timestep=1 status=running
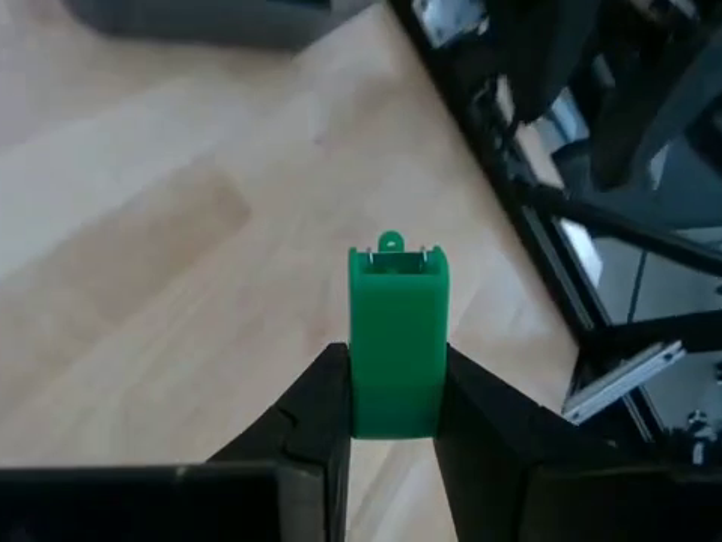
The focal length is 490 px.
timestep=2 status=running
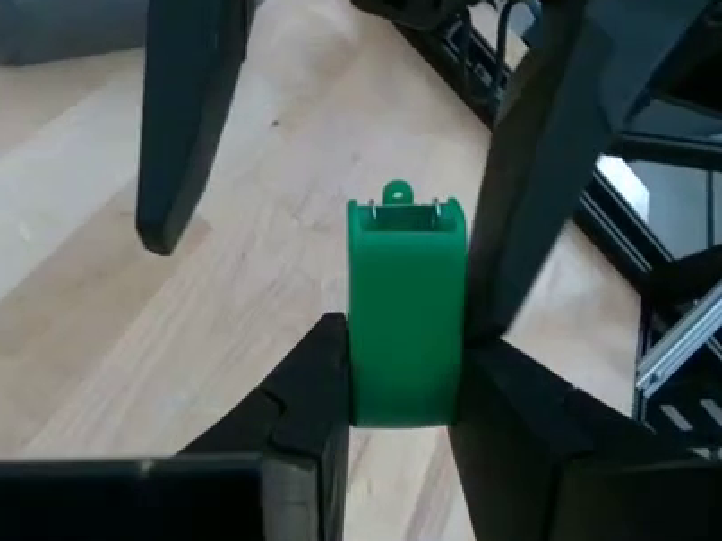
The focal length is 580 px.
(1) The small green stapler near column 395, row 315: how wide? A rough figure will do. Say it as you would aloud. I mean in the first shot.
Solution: Eighteen millimetres
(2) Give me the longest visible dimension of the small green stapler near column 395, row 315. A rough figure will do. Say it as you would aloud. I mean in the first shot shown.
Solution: Thirty-nine millimetres
